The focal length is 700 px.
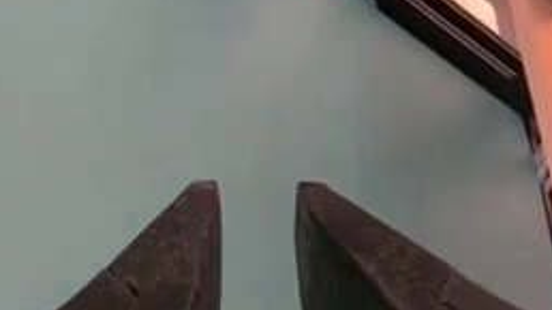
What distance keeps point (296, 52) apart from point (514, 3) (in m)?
0.160

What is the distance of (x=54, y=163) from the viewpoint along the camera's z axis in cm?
34.7

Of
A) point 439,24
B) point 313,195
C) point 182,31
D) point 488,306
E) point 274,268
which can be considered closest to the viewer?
point 488,306

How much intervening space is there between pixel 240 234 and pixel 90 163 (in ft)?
0.325

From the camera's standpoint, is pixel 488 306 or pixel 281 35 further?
pixel 281 35

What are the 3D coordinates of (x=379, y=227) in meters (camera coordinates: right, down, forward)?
(0.013, 0.009, 0.090)

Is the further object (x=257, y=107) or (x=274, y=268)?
(x=257, y=107)

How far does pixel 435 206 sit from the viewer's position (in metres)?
0.563

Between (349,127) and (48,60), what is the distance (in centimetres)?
24.9

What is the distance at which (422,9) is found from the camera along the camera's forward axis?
69.7 centimetres

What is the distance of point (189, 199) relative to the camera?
9.9cm

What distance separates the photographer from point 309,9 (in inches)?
23.41

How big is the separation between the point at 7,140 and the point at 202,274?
0.291 metres

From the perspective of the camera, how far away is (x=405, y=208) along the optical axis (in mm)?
535

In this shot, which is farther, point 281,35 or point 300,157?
point 281,35

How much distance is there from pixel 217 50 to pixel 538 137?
1.318 ft

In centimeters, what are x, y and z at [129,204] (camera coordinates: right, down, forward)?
(-7.9, 2.6, 36.8)

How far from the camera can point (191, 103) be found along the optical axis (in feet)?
1.434

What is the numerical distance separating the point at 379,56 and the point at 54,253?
389 mm

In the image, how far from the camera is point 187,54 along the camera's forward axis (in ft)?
1.508

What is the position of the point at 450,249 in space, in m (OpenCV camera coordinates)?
(0.129, 0.069, 0.546)

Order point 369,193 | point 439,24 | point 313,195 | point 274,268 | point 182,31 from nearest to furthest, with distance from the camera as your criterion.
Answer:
1. point 313,195
2. point 274,268
3. point 182,31
4. point 369,193
5. point 439,24

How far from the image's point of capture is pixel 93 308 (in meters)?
0.066
